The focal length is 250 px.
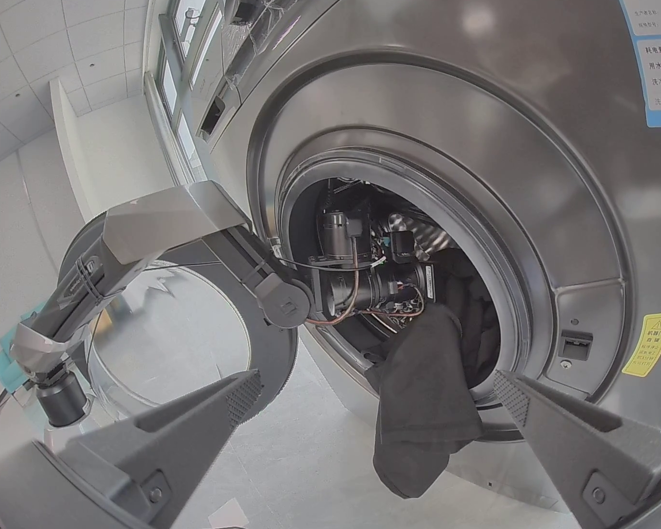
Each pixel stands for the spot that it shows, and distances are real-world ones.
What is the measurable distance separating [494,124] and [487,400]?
0.25m

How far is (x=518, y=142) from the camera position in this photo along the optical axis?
0.296ft

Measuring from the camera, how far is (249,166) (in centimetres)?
31.1

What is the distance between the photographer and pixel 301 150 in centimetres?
22.6

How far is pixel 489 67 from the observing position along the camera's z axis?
3.10 inches

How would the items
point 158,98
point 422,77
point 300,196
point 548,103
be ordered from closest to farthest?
point 548,103 < point 422,77 < point 300,196 < point 158,98

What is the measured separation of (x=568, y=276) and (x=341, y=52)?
19.8 centimetres

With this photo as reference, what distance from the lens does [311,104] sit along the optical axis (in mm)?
181

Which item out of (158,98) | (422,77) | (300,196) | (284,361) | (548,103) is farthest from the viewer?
(158,98)

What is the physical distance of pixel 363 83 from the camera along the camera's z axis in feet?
0.45

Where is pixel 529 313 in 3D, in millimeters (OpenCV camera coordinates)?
(131, 35, 133)

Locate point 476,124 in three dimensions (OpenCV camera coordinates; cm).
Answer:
(7.3, -7.1, 10.2)

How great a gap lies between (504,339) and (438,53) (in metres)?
0.20

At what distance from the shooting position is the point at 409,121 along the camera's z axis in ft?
0.43

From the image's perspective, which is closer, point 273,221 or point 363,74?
point 363,74

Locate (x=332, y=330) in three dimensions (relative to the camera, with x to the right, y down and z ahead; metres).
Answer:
(0.002, 0.108, 0.403)

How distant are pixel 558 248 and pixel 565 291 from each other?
0.03 metres

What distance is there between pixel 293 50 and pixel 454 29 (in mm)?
126

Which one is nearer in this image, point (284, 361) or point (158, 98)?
point (284, 361)

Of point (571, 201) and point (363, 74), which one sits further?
point (363, 74)

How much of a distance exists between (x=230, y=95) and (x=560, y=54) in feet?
1.01

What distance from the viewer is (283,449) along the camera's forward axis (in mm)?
622

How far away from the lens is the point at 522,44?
0.06m
